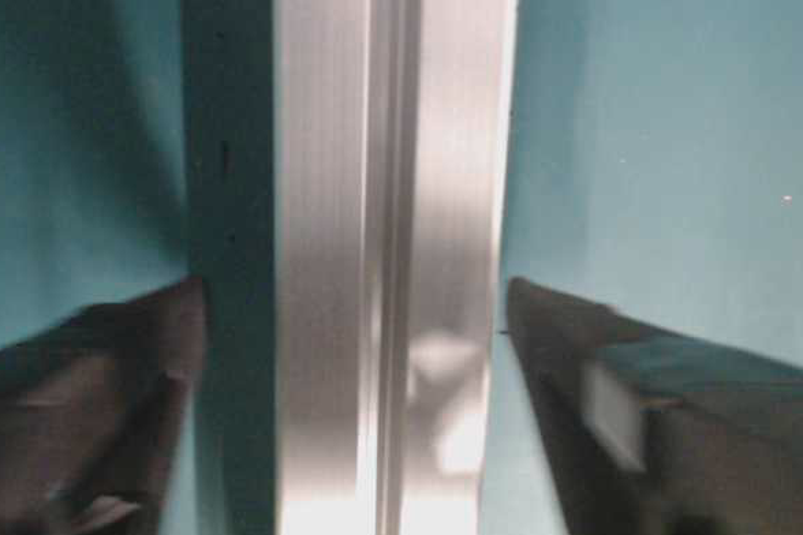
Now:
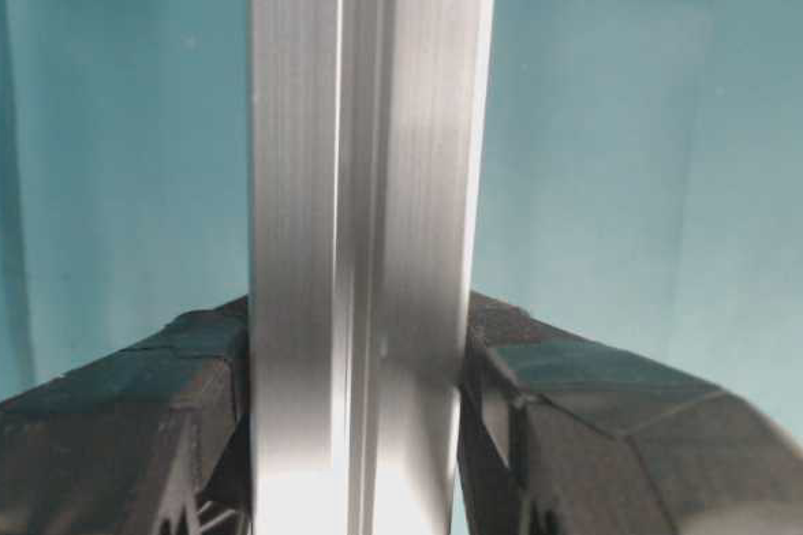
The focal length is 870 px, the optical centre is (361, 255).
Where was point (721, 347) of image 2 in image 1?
out of view
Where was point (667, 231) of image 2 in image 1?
out of view
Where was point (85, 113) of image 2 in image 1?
out of view
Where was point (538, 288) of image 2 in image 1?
out of view
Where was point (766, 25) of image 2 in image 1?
out of view
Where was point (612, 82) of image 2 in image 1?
out of view
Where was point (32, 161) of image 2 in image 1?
out of view
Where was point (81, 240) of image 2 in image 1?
out of view
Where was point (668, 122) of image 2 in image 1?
out of view
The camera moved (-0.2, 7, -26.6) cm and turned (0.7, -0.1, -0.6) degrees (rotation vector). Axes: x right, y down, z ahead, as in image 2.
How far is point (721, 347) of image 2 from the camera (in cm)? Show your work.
In image 1: out of view, so can't triangulate
Depth ≈ 46.1 cm
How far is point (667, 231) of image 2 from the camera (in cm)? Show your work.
In image 1: out of view, so can't triangulate
Depth ≈ 44.8 cm
